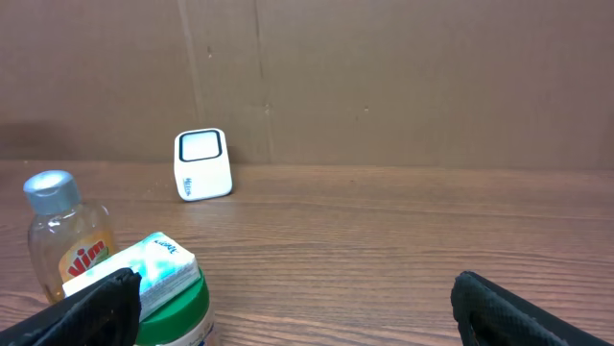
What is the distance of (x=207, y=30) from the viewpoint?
0.574m

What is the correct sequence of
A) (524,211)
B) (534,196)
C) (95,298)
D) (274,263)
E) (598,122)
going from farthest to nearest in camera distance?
(598,122), (534,196), (524,211), (274,263), (95,298)

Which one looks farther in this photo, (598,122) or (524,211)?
(598,122)

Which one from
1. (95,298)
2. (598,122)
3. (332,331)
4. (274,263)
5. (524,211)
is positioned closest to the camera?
(95,298)

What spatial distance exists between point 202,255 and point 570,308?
1.323 feet

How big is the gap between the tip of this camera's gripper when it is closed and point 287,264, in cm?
29.4

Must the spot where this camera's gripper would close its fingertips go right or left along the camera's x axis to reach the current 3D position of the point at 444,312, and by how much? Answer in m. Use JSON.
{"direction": "right", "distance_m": 0.138}

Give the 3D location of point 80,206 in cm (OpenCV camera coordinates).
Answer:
(-18.4, 2.8, 25.2)

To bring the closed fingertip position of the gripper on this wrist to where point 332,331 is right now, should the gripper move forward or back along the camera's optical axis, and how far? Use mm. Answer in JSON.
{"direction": "forward", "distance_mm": 197}

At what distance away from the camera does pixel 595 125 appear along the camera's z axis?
52.9 centimetres

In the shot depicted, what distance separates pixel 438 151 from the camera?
59.4 cm

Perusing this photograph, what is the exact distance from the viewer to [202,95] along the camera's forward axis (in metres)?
0.629

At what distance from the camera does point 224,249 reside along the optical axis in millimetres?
410

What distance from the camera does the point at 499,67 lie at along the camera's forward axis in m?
0.518

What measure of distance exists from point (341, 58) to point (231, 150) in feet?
0.969

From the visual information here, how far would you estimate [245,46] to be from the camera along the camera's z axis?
0.575m

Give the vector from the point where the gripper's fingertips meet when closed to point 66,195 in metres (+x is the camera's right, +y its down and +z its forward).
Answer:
(-0.186, -0.016, 0.147)

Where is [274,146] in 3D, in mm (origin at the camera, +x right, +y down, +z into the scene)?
(-61, -52, 649)

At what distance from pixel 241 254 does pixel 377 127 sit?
0.352 m

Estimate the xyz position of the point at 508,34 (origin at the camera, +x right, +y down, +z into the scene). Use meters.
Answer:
(0.329, -0.221, 0.495)

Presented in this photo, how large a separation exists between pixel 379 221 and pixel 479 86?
304 mm

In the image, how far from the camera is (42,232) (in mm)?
242

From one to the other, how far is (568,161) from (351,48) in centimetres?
44.5

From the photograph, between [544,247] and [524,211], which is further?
[524,211]

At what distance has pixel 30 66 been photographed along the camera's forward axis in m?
0.673

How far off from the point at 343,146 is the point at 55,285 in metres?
0.488
